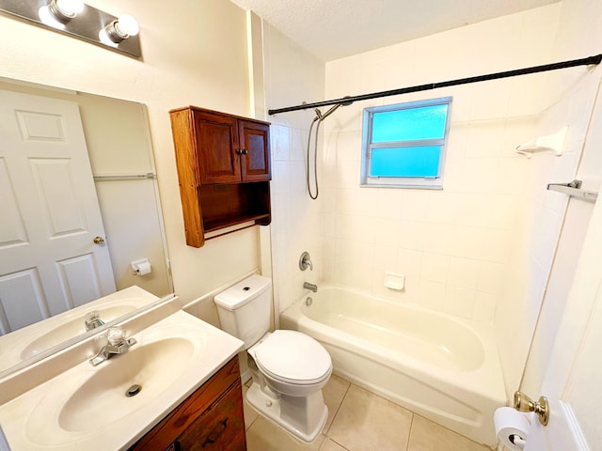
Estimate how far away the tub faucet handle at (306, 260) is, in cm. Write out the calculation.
Opposite edges: (305, 251), (305, 270)
Actual span ≈ 17.6 cm
Span in the image = 270 - 251 = 19 px
Focal length ≈ 240 px
Distance = focal length × actual span / span in the image = 240 × 17.6 / 19 = 222.3 cm
